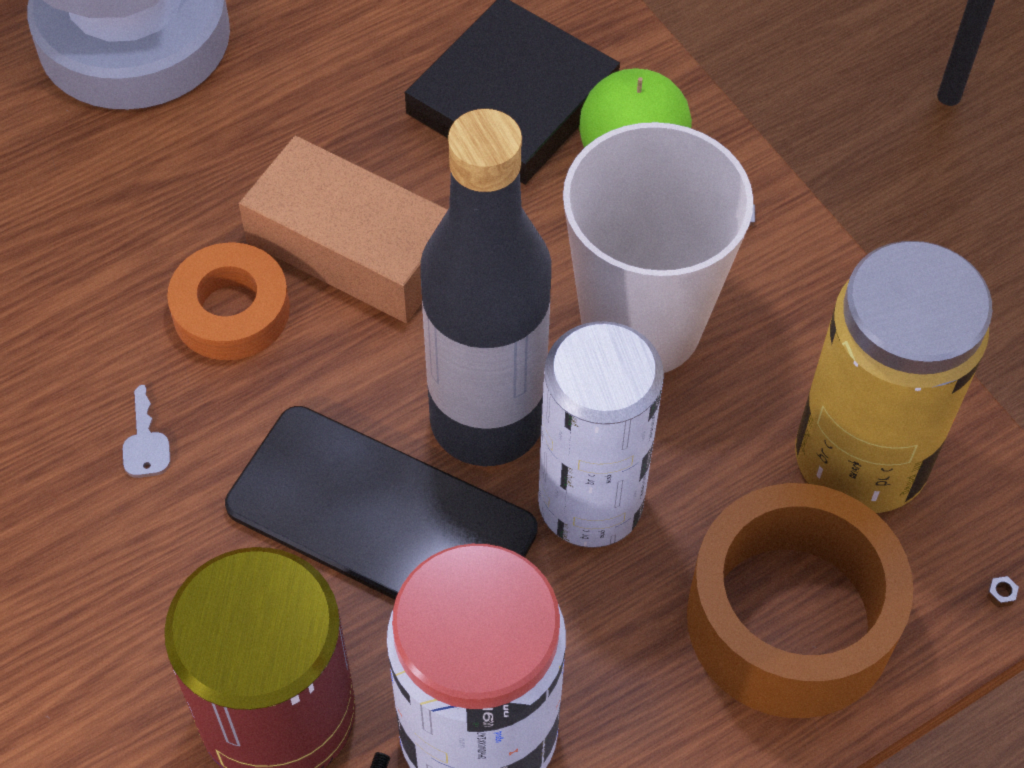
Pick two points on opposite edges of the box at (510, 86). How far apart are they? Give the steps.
Actual size ≈ 8.9 cm
Edge pixels: (448, 49), (577, 126)
Size in the image = √((577 - 448)² + (126 - 49)²) = 150 px
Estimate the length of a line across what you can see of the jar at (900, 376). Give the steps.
Actual size ≈ 6.7 cm
Edge pixels: (824, 343), (961, 402)
Size in the image = √((961 - 824)² + (402 - 343)²) = 149 px
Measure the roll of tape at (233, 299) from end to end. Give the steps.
Actual size ≈ 6.1 cm
Edge pixels: (170, 311), (286, 291)
Size in the image = √((286 - 170)² + (311 - 291)²) = 118 px
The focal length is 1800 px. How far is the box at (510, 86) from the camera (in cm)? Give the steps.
Distance from the camera = focal length · actual size / size in the image = 1800 · 8.9 / 150 = 106.8 cm
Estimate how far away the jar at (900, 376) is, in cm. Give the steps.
Distance from the camera = focal length · actual size / size in the image = 1800 · 6.7 / 149 = 80.9 cm
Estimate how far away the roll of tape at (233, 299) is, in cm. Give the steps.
Distance from the camera = focal length · actual size / size in the image = 1800 · 6.1 / 118 = 93.1 cm
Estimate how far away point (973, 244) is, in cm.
199.7
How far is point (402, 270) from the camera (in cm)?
93.7
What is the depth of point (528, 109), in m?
1.014
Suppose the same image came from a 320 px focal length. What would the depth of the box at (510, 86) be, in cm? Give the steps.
Distance from the camera = focal length · actual size / size in the image = 320 · 8.9 / 150 = 19.0 cm
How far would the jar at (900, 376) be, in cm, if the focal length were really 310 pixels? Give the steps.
Distance from the camera = focal length · actual size / size in the image = 310 · 6.7 / 149 = 13.9 cm
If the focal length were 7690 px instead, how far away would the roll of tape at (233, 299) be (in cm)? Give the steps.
Distance from the camera = focal length · actual size / size in the image = 7690 · 6.1 / 118 = 397.5 cm
